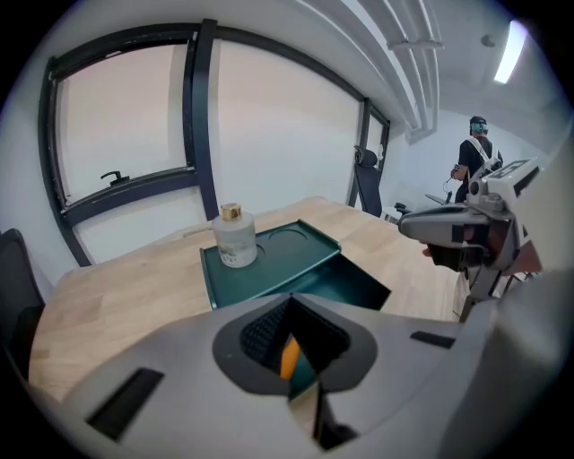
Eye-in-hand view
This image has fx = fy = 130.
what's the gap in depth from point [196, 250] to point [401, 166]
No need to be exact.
5 ft.
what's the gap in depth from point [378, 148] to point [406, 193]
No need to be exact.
1 ft.
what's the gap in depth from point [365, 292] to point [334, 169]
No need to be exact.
4 ft.
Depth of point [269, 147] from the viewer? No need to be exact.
3 ft.
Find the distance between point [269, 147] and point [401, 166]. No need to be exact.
8 ft.
